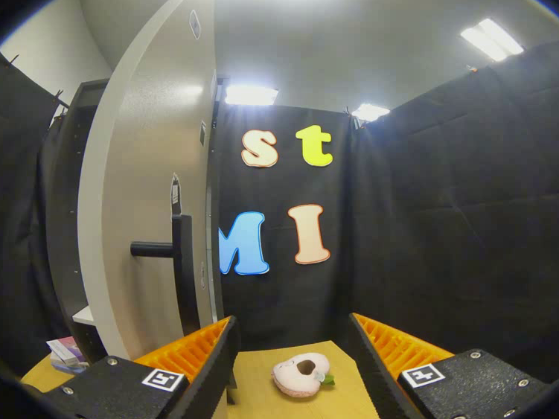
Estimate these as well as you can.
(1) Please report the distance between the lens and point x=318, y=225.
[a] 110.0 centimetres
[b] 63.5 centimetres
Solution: a
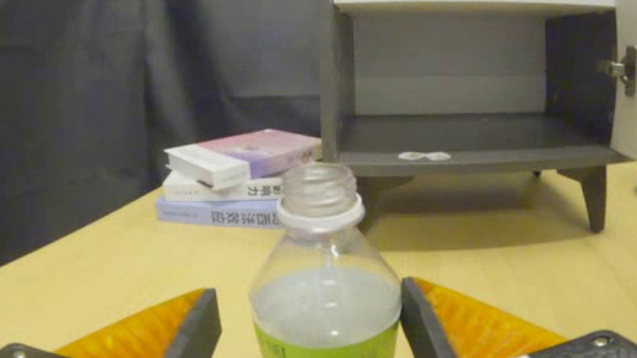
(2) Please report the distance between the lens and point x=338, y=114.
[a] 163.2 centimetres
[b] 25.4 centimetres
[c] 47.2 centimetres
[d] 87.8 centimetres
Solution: c
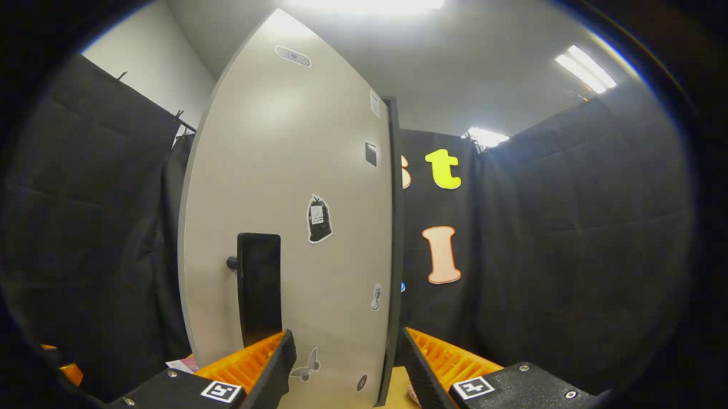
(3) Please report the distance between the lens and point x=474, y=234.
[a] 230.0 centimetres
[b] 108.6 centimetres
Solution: b
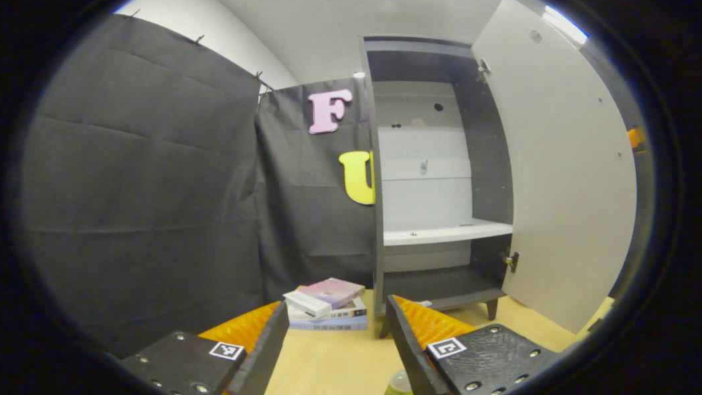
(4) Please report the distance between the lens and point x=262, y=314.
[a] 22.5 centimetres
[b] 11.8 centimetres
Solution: b
